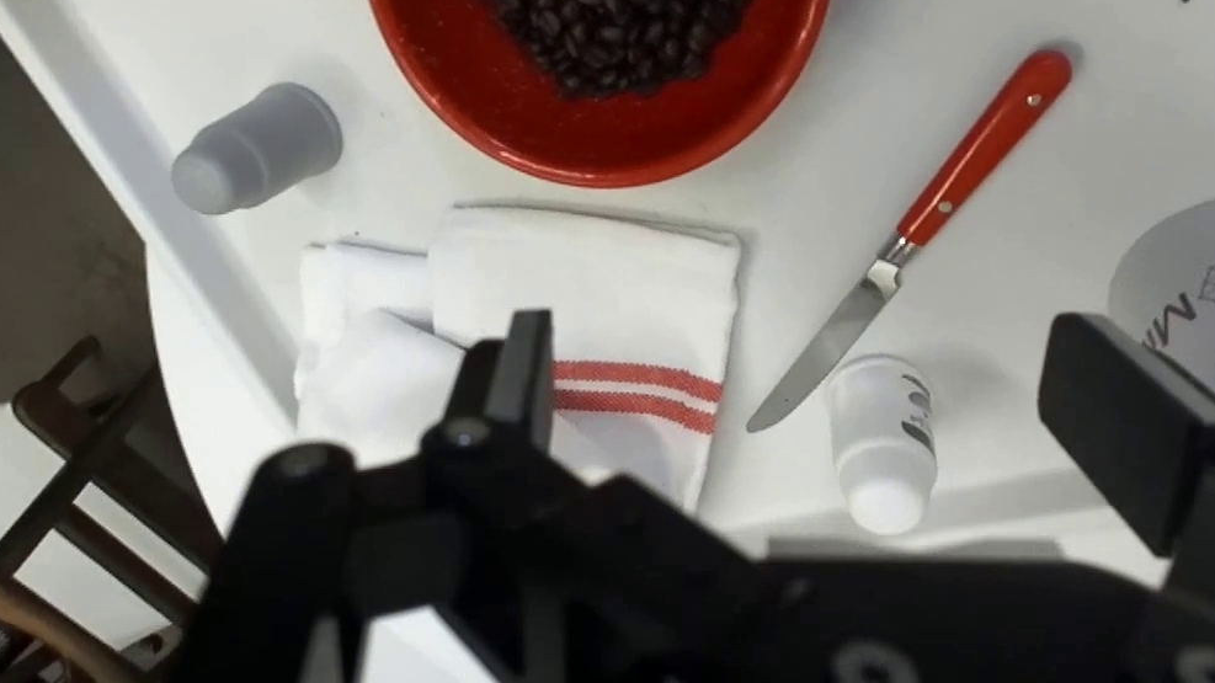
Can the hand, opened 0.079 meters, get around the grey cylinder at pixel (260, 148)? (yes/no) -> Yes
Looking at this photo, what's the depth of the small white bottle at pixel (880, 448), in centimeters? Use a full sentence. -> The small white bottle at pixel (880, 448) has a depth from the camera of 36 centimeters.
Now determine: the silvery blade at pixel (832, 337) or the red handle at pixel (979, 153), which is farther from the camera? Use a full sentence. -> Between the silvery blade at pixel (832, 337) and the red handle at pixel (979, 153), the greater distance from the camera belongs to the silvery blade.
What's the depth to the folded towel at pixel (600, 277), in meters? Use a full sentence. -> The camera is separated from the folded towel at pixel (600, 277) by 0.41 meters.
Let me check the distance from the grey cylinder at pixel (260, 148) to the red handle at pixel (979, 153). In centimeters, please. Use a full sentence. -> The grey cylinder at pixel (260, 148) and the red handle at pixel (979, 153) sit about 29 centimeters from each other.
